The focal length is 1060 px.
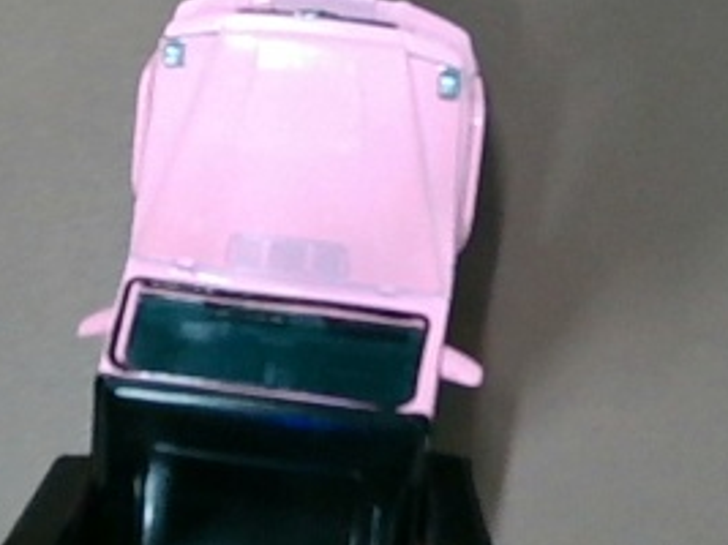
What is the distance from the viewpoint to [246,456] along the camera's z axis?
14.5cm

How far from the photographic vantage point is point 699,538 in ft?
0.617

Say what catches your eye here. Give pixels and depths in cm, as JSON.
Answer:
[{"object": "pink jeep toy", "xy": [309, 186], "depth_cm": 15.1}]

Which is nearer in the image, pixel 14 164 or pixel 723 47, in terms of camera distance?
pixel 723 47

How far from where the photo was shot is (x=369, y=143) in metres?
0.151

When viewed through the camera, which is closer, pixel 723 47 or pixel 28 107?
pixel 723 47

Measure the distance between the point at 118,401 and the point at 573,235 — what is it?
0.079m

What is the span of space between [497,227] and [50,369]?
8.8 cm

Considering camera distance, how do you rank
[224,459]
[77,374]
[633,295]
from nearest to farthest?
[224,459] < [633,295] < [77,374]

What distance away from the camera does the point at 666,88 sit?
167mm

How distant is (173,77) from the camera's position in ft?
0.502

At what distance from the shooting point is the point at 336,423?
0.143 metres

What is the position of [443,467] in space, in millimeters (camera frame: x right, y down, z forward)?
(11, 27, 155)

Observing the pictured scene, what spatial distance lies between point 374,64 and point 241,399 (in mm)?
51

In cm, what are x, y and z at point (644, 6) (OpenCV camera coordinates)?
(4.4, -4.2, 16.4)

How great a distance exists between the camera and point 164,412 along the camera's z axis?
0.144 m

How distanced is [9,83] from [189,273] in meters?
0.062

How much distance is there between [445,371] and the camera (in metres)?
0.167
